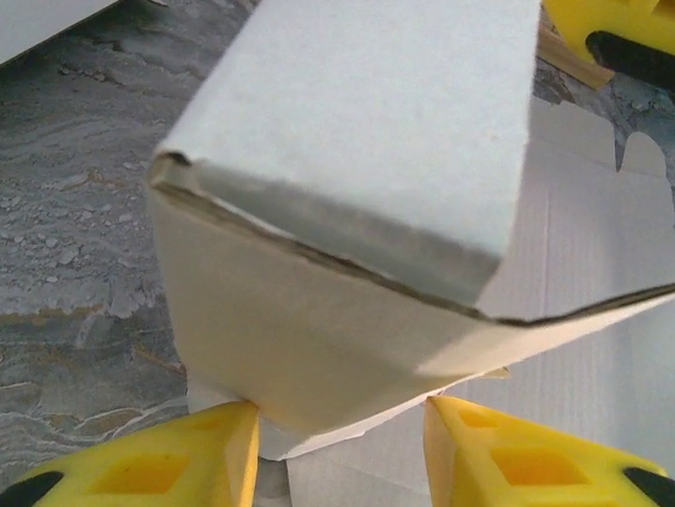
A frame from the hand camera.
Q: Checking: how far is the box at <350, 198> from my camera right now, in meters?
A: About 0.044 meters.
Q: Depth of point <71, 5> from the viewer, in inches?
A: About 6.5 inches.
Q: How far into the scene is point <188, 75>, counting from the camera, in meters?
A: About 0.204 meters.
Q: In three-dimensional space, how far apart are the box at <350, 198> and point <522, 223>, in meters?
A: About 0.202 meters.
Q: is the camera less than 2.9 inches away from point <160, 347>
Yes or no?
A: No.
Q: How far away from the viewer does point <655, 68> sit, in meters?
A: About 0.085 meters.
